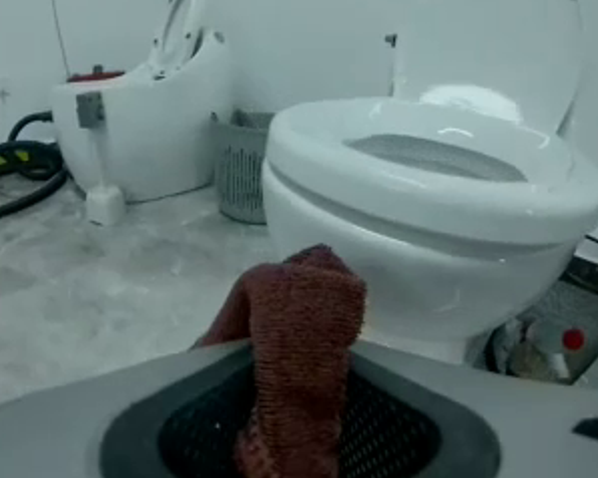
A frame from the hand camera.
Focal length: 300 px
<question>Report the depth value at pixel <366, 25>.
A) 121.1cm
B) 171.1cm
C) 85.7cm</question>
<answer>C) 85.7cm</answer>
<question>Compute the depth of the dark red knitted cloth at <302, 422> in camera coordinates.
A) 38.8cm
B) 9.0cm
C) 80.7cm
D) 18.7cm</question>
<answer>B) 9.0cm</answer>
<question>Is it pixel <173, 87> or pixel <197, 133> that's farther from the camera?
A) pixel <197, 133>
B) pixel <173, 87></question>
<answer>A) pixel <197, 133></answer>
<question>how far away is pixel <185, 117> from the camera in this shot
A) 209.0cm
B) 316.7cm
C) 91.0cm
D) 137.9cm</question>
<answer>C) 91.0cm</answer>
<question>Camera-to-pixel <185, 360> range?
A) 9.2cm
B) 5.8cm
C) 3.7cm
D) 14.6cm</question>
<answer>A) 9.2cm</answer>
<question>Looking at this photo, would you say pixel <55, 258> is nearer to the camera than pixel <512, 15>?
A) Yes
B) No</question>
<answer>B) No</answer>
